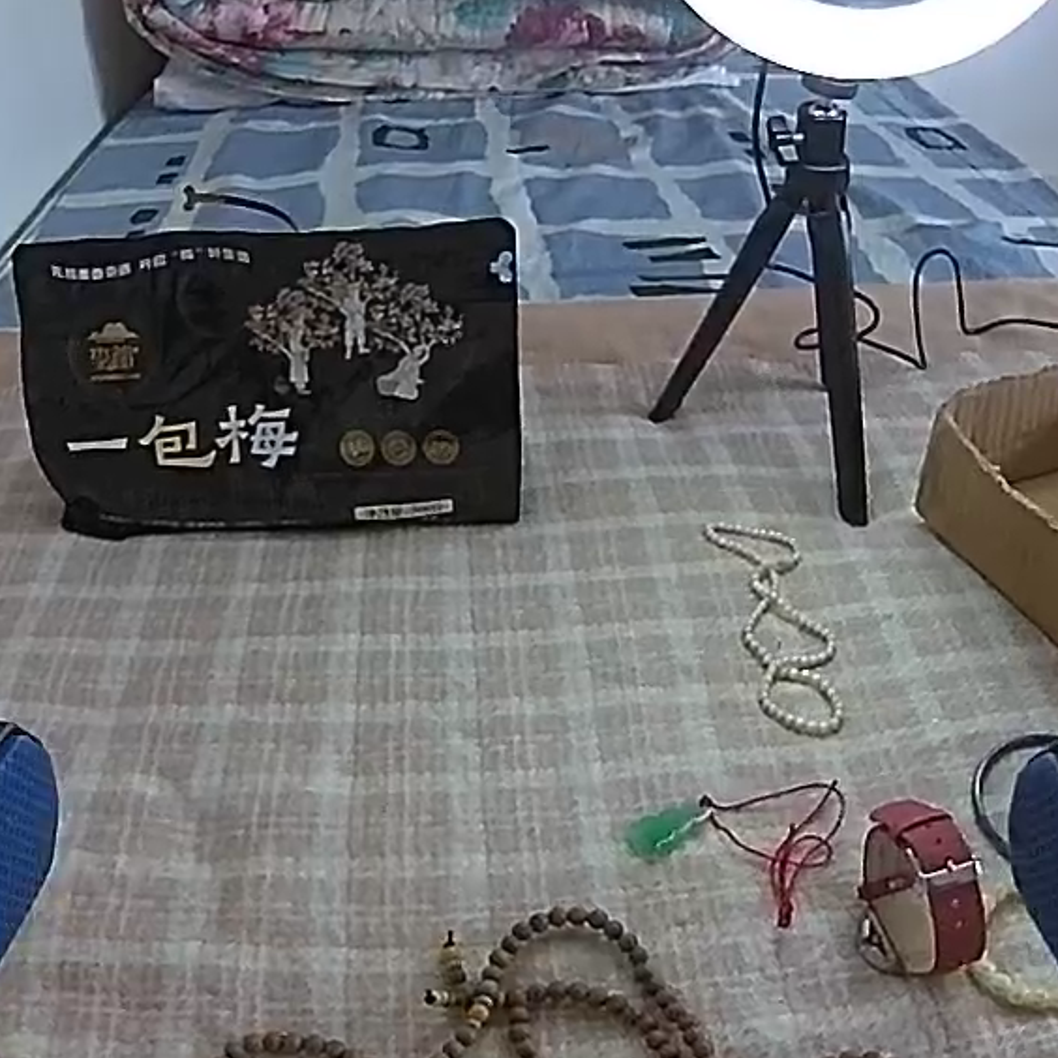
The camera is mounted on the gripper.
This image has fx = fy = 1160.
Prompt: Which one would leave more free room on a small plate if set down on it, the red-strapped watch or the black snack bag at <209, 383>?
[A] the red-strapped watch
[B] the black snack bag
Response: A

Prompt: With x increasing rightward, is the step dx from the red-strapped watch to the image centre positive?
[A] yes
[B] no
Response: B

